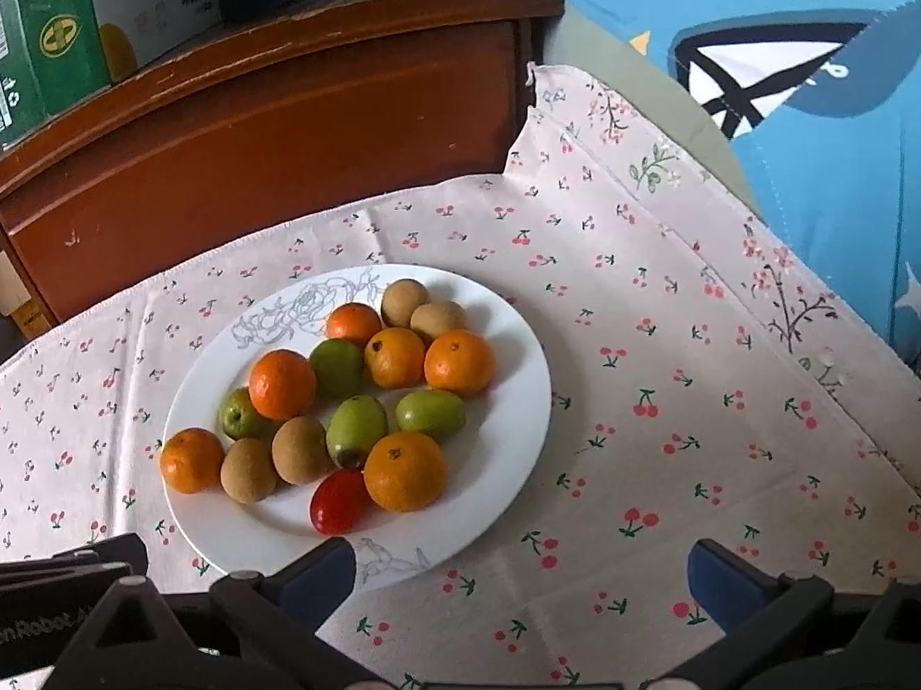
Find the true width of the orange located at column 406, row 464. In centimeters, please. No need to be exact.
roughly 3 cm
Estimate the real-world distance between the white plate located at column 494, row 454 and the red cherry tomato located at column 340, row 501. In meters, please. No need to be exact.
Roughly 0.07 m in a straight line.
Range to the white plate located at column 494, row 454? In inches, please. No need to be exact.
Depth: 9 in.
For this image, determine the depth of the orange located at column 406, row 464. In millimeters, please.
Depth: 198 mm.
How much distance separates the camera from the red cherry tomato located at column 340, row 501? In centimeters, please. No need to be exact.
Estimated at 20 cm.
